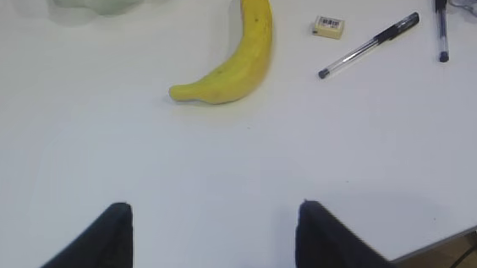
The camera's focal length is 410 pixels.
So is the small eraser @ (329, 26) left of the fingers, or right of them?
Right

Measured only along the gripper's pointing direction, how far away from the fingertips is the small eraser @ (329, 26)?
~384 mm

How much lateral travel brings the tool tip in line with the yellow banana @ (236, 56)?
26 mm to the right

find the forward offset of the yellow banana @ (236, 56) from the fingertips along the tool axis
~322 mm

